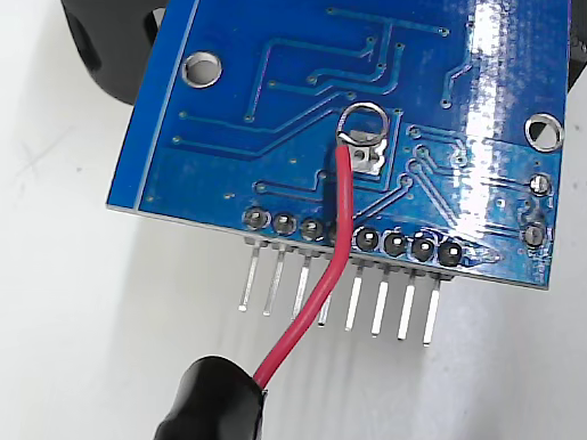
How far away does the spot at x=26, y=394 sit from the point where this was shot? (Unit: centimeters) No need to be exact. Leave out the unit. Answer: 22
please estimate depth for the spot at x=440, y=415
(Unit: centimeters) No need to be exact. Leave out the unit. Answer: 21
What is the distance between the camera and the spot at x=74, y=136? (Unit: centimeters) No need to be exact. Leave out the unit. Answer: 24
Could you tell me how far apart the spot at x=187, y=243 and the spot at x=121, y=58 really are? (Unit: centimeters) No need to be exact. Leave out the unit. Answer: 6
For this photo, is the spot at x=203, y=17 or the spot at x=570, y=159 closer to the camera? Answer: spot at x=203, y=17
